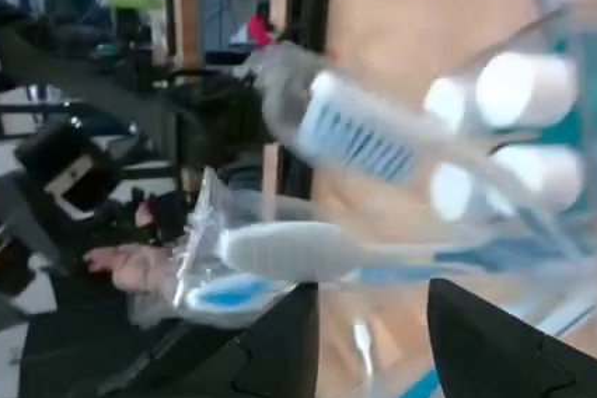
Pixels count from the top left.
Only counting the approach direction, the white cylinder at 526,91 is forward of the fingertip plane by 4.3 cm.
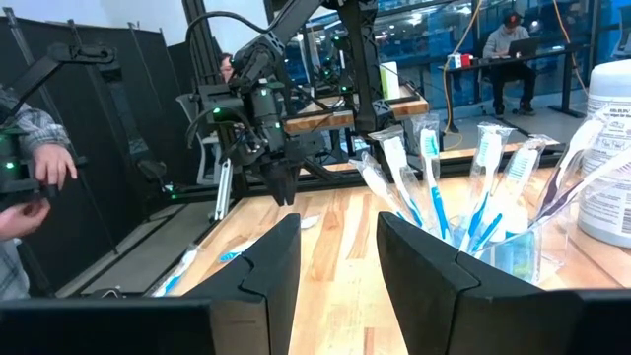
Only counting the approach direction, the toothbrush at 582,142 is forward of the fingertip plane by 21.0 cm.
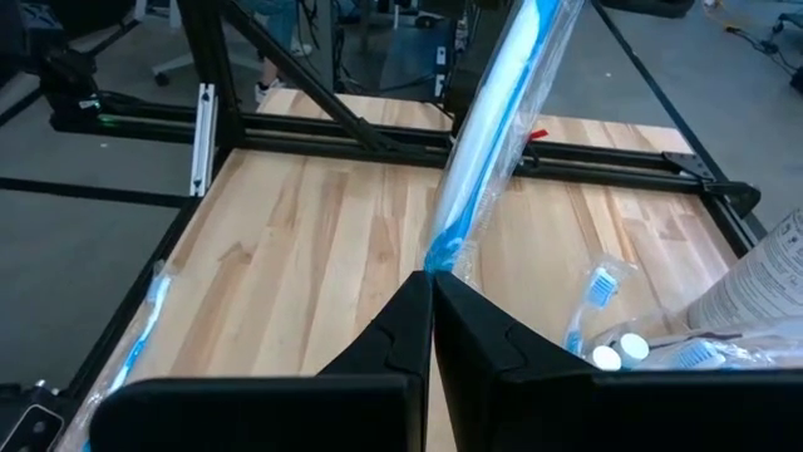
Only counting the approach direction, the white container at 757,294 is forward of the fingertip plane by 23.5 cm.
